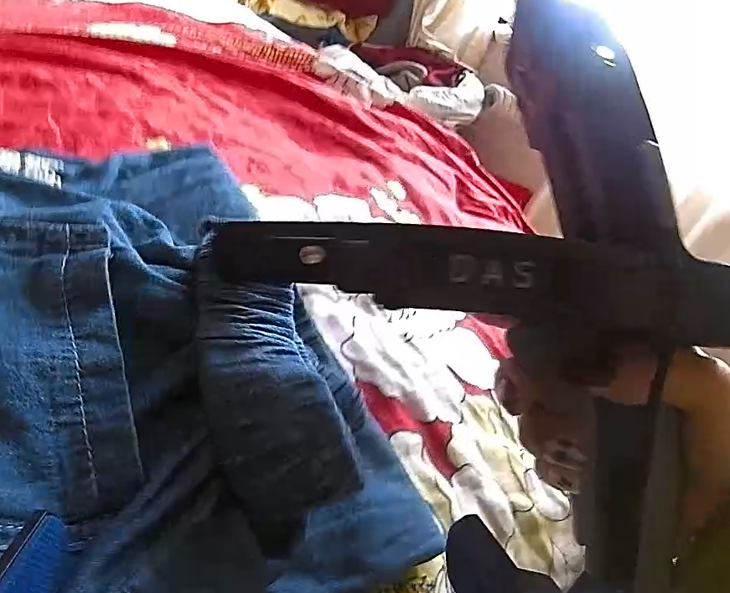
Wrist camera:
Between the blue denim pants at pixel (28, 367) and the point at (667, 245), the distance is 176 mm.
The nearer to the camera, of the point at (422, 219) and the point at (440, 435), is the point at (440, 435).
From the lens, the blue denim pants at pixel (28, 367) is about 108 mm away.
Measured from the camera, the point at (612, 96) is 132 mm away.
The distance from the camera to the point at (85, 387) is 115 mm.
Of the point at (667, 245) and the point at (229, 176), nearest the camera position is the point at (667, 245).
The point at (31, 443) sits 97 mm from the camera.
